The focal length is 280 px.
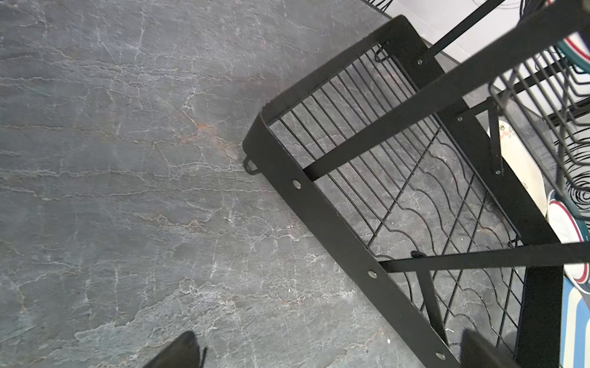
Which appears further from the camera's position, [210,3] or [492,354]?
[210,3]

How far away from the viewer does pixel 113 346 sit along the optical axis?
0.648 feet

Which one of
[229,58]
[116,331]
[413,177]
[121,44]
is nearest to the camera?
[116,331]

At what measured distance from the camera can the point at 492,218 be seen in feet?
1.286

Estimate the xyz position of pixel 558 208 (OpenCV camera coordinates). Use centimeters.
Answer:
(57.4, 4.9, 53.6)

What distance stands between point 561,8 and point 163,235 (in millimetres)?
249

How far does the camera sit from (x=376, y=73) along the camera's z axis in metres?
0.392

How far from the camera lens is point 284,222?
0.892 feet

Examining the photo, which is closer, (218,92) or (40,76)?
(40,76)

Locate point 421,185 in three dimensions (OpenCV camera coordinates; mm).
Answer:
(165, 2, 342)

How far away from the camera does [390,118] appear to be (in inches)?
5.22

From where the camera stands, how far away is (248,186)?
26.7cm

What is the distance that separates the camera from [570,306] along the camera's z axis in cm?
44.9

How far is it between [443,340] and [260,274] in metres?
0.165

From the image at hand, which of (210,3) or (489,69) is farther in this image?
(210,3)

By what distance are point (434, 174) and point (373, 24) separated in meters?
0.248

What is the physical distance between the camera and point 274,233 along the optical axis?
0.265 metres

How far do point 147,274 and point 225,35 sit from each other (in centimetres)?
22.7

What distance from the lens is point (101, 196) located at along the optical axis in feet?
0.712

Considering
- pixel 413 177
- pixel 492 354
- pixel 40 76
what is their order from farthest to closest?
pixel 413 177, pixel 40 76, pixel 492 354

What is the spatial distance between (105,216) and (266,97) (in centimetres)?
17.3

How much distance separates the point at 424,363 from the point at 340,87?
0.303 meters

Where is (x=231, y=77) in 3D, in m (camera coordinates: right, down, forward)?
(-0.062, -0.100, 0.293)
